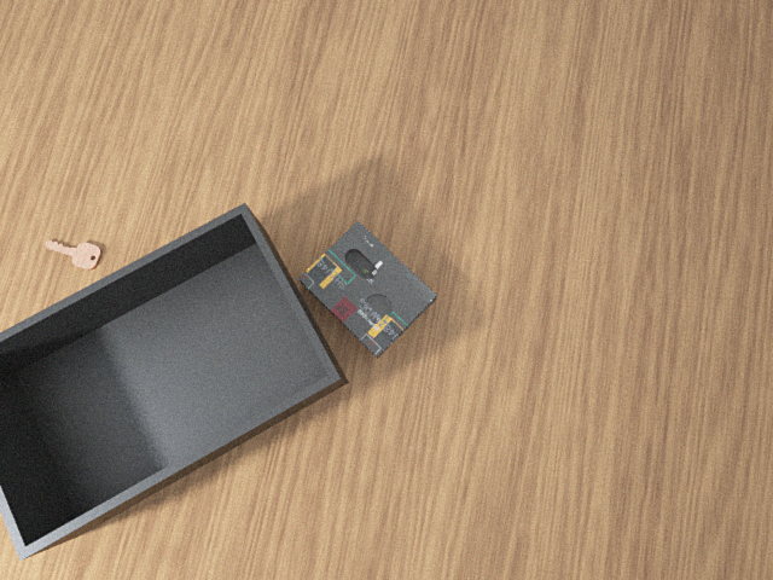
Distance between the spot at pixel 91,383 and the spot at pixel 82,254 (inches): 3.7
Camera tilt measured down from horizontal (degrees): 79
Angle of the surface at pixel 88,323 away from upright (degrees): 0
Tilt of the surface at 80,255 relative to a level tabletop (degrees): 1
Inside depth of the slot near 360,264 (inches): 0.4
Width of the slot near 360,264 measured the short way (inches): 0.5
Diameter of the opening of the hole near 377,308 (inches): 0.8
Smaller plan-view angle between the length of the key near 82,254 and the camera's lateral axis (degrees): 18
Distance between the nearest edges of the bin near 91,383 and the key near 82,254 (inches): 1.5
